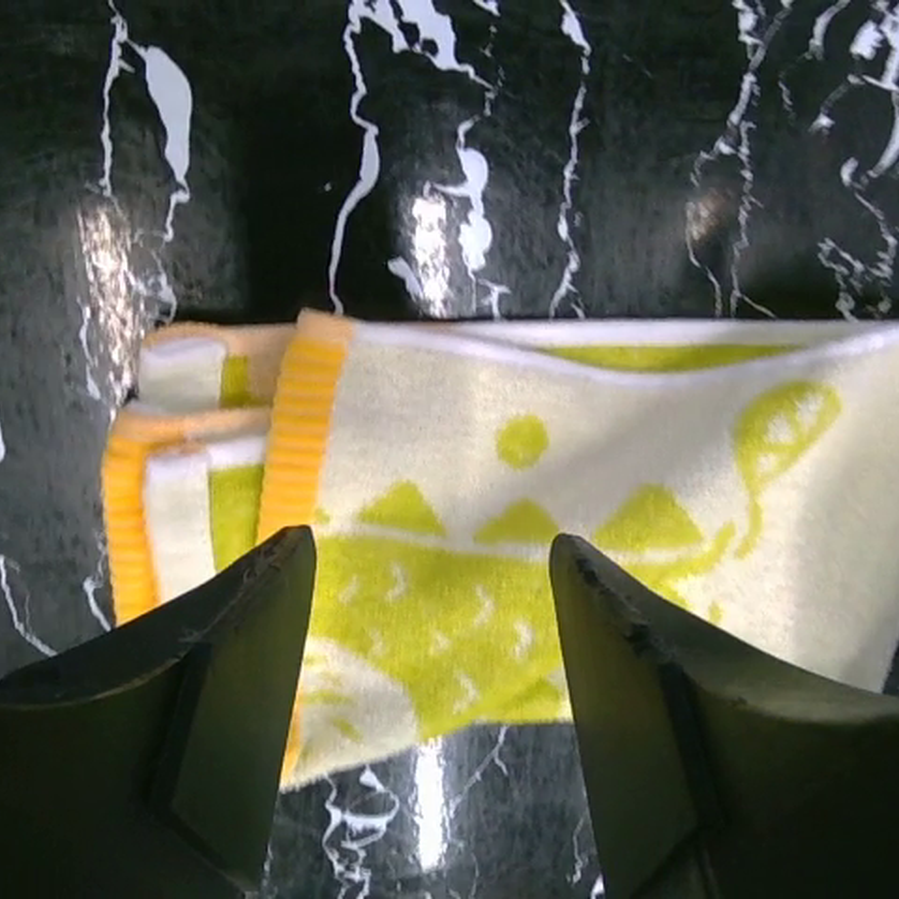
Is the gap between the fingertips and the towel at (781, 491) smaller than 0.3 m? yes
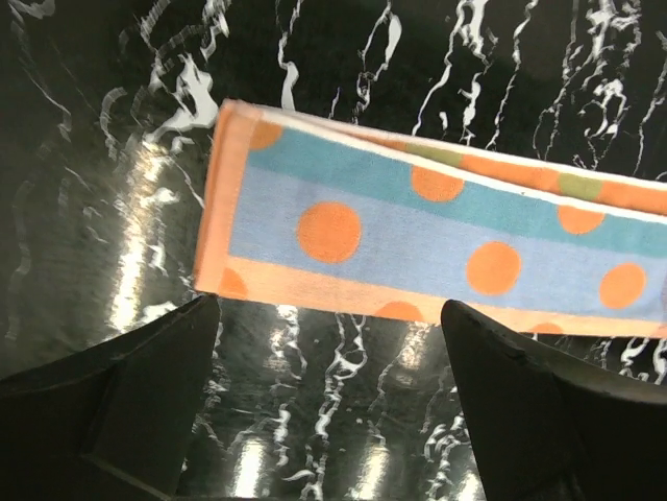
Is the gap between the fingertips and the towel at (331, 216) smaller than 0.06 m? no
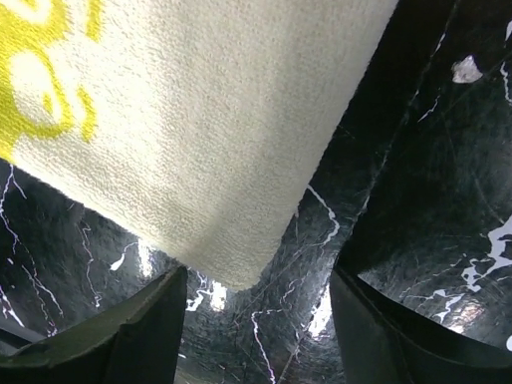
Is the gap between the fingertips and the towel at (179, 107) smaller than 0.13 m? yes
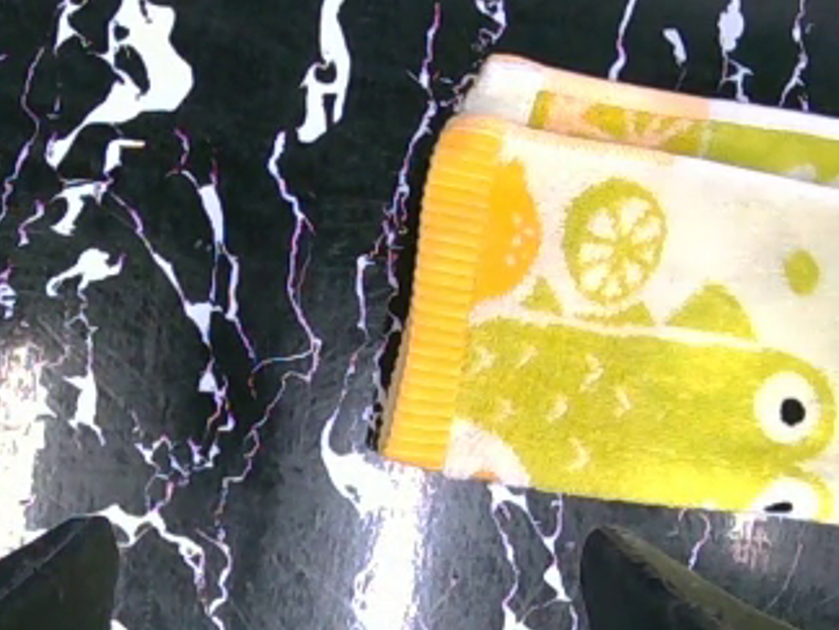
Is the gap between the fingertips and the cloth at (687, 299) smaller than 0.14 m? no
